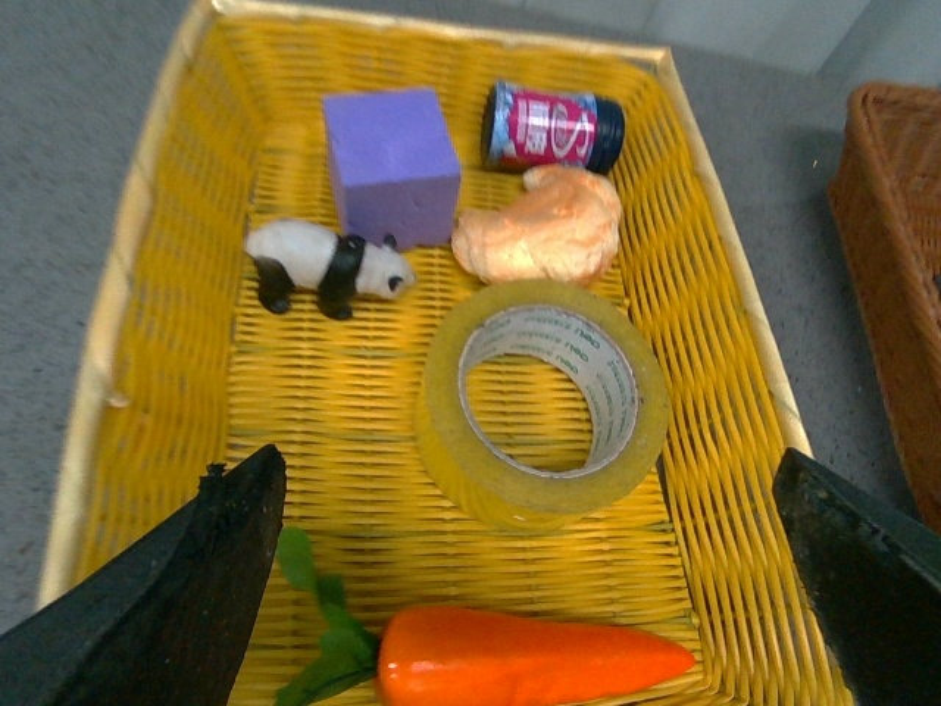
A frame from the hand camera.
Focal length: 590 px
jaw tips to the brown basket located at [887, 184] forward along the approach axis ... 28 cm.
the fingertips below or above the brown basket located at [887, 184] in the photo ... Below.
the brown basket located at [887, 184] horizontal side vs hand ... Right.
